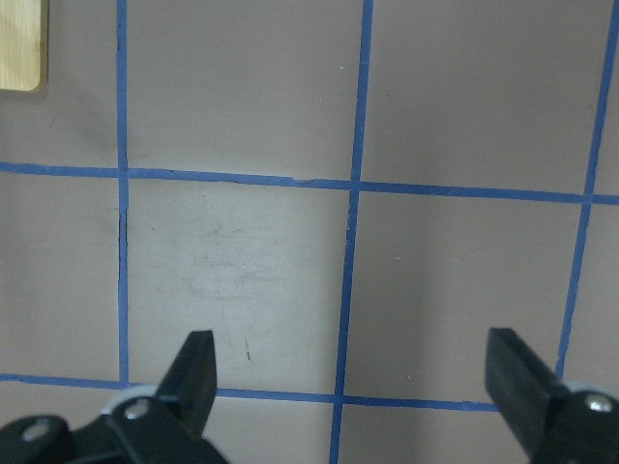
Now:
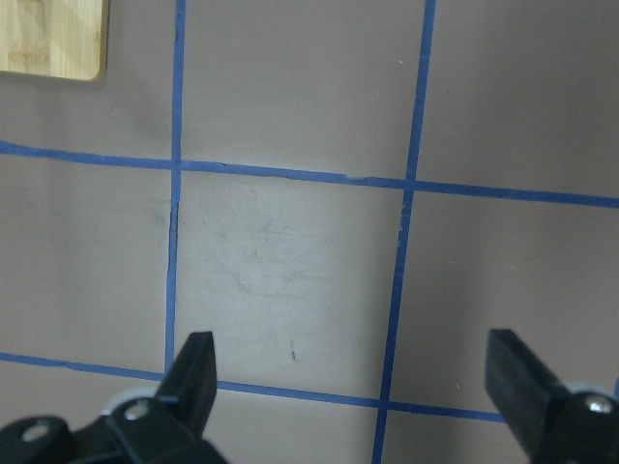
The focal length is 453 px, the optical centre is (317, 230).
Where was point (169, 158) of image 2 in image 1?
[116, 166]
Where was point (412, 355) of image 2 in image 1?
[364, 350]
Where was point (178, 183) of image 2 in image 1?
[125, 191]
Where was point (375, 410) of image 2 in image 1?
[331, 405]
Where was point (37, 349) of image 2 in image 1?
out of view
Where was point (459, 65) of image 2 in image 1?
[396, 69]
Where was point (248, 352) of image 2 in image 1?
hidden
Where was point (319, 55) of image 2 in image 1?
[261, 62]
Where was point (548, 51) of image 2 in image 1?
[479, 55]
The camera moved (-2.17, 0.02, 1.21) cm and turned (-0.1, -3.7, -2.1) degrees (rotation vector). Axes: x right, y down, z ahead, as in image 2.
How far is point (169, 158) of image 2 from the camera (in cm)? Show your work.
Same point in image 1: (116, 166)
Lens distortion: small
With the camera's turn undone = (116, 166) rotated by (0.1, 3.7, 2.1) degrees = (152, 160)
Disparity in x = 152 - 169 = -17 px
Pixels from centre = 152 - 317 = -165 px
Depth = (focal length * move right - pixels from centre * move ahead) / disparity = (453 * (-2.17) - (-165) * 1.21) / (-17) = (-983.01 - (-199.65)) / (-17) = -783.36 / (-17) = 46.1 cm
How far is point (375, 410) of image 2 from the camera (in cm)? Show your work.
Same point in image 1: (331, 405)
Lens distortion: small
With the camera's turn undone = (331, 405) rotated by (0.1, 3.7, 2.1) degrees = (354, 406)
Disparity in x = 354 - 375 = -21 px
Pixels from centre = 354 - 317 = 37 px
Depth = (focal length * move right - pixels from centre * move ahead) / disparity = (453 * (-2.17) - 37 * 1.21) / (-21) = (-983.01 - 44.77) / (-21) = -1027.78 / (-21) = 48.9 cm
